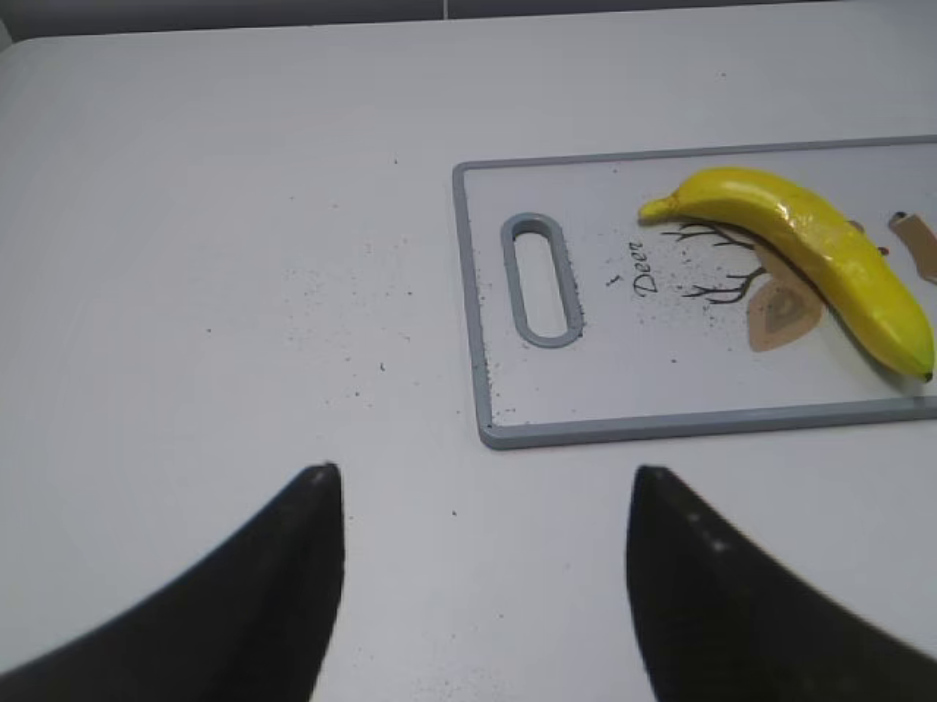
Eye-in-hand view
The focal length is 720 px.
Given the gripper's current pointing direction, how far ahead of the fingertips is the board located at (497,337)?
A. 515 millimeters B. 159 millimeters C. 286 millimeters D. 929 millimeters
C.
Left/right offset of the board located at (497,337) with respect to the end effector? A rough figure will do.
Right: 10 millimeters
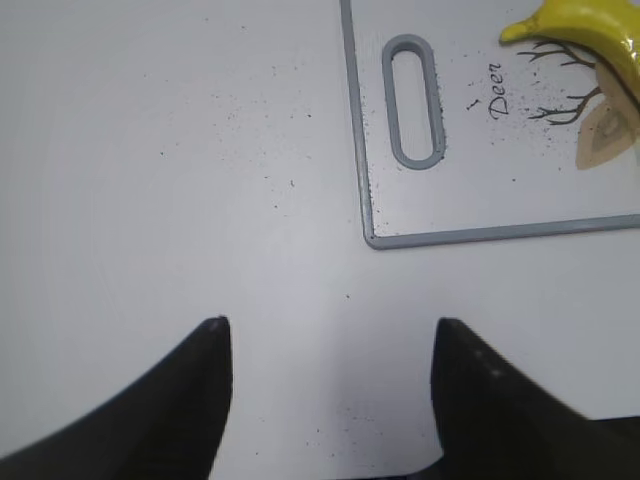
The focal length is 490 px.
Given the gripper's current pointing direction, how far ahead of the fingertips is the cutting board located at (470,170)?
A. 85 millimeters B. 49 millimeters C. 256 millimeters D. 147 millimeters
C.
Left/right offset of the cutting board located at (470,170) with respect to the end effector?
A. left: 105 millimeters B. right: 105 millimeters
B.
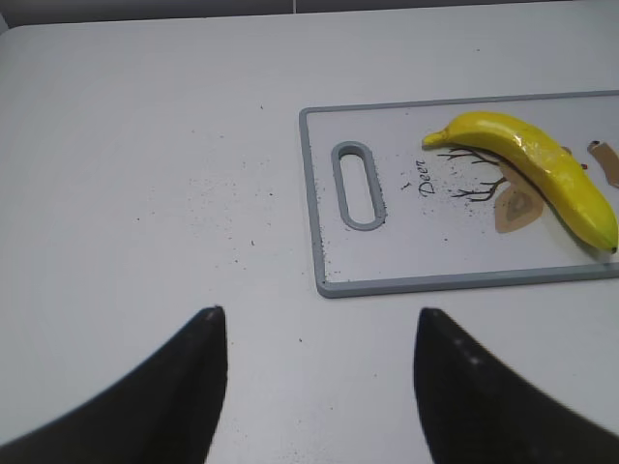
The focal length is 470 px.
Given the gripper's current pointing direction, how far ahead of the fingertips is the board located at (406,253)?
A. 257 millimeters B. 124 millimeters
A.
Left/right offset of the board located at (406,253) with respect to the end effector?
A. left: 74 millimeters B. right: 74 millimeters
B.
